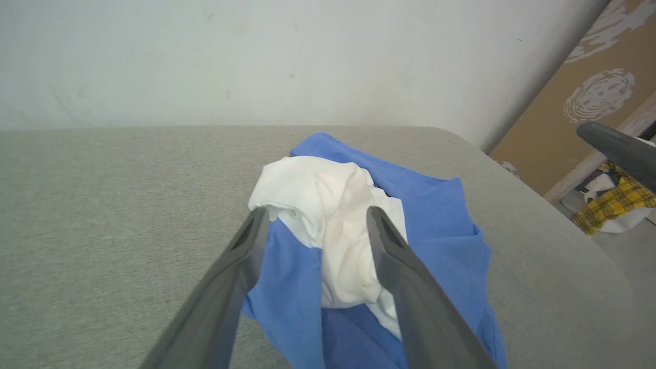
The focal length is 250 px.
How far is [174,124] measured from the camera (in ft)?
1.634

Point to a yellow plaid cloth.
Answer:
[614, 200]

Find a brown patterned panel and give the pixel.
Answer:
[589,103]

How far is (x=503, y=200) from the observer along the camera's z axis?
41.2 centimetres

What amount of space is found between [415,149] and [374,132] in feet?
0.276

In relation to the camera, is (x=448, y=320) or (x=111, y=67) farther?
(x=111, y=67)

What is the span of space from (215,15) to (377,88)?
0.388m

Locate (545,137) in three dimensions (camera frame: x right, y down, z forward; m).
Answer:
(0.751, -0.147, 0.828)

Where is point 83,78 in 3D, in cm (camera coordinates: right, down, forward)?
(-39.2, -16.5, 38.9)

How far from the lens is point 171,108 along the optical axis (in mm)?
477

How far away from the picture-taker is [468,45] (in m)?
0.645

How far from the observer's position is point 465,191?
39.6cm

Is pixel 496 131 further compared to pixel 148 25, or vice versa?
pixel 496 131

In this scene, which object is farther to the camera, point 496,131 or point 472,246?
point 496,131

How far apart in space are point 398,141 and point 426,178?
0.143 m

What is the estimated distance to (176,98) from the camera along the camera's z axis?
46.7 centimetres

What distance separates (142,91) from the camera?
0.437m

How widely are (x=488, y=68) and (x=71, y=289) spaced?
96.5 centimetres

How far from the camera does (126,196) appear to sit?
23.1cm
